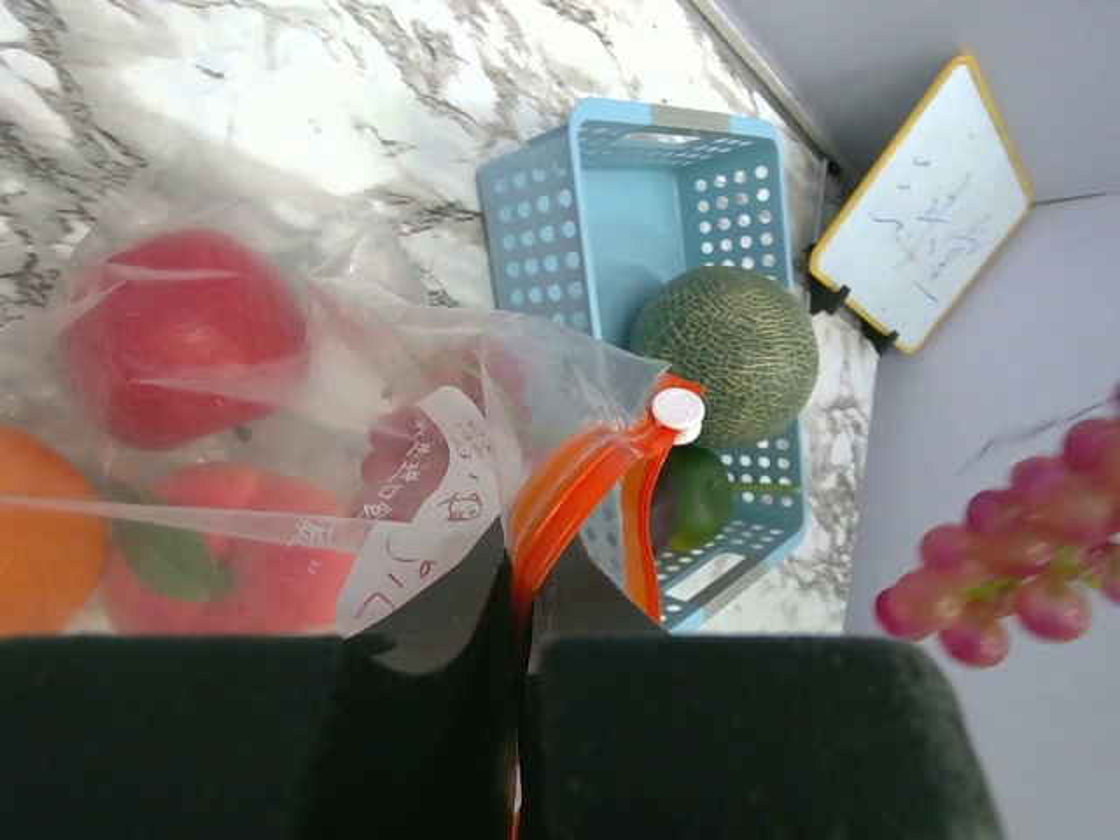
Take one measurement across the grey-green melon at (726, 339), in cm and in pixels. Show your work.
True size ~ 11.6 cm
Edge pixels: (679, 275), (789, 424)
Apparent size = sqrt((789 - 679)**2 + (424 - 275)**2) = 185 px
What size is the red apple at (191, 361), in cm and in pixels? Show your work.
True size ~ 7.2 cm
Edge pixels: (151, 239), (215, 432)
Apparent size = sqrt((215 - 151)**2 + (432 - 239)**2) = 203 px
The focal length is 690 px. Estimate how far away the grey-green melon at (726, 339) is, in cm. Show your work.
Depth = focal length * true size / apparent size = 690 * 11.6 / 185 = 43.3 cm
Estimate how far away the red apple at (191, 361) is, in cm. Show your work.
Depth = focal length * true size / apparent size = 690 * 7.2 / 203 = 24.5 cm
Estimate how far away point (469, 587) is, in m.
0.094
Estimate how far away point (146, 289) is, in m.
0.234
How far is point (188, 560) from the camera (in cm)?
24.7
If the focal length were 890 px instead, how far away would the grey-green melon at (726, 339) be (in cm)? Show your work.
Depth = focal length * true size / apparent size = 890 * 11.6 / 185 = 55.8 cm
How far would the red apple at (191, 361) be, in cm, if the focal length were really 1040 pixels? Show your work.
Depth = focal length * true size / apparent size = 1040 * 7.2 / 203 = 36.9 cm
